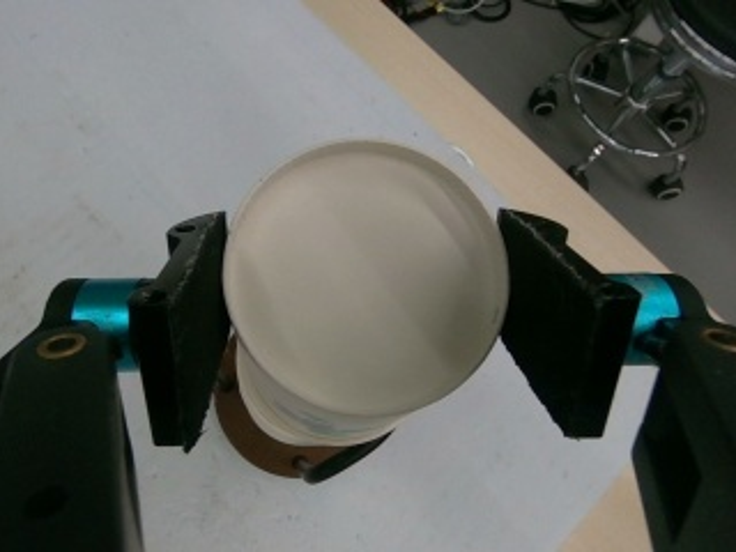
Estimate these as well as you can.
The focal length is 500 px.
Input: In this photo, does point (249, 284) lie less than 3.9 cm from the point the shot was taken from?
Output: No.
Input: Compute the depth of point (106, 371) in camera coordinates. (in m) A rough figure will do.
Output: 0.06 m.
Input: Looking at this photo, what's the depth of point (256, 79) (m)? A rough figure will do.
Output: 0.39 m.
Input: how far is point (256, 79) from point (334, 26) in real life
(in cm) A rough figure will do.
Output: 10 cm.
